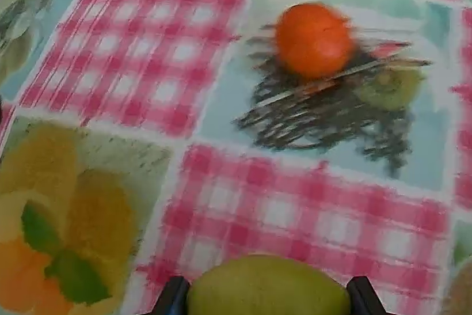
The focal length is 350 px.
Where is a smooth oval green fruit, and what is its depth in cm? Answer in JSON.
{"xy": [255, 311], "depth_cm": 9.6}
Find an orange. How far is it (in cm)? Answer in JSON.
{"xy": [316, 46], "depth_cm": 13.9}
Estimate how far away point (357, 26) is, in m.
0.17
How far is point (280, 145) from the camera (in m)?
0.15
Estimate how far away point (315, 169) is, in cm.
15.0
